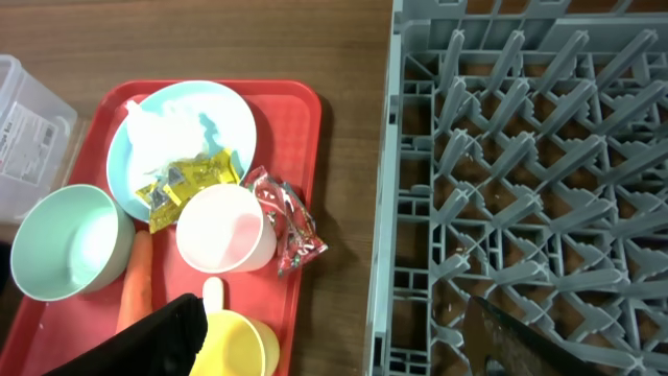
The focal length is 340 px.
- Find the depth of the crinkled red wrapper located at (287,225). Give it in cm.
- Roughly 32.6 cm
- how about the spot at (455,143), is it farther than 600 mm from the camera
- No
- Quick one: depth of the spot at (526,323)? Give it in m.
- Roughly 0.287 m
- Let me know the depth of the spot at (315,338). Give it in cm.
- Roughly 32.4 cm
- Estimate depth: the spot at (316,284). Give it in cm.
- Roughly 34.1 cm
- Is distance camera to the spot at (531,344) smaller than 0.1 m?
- Yes
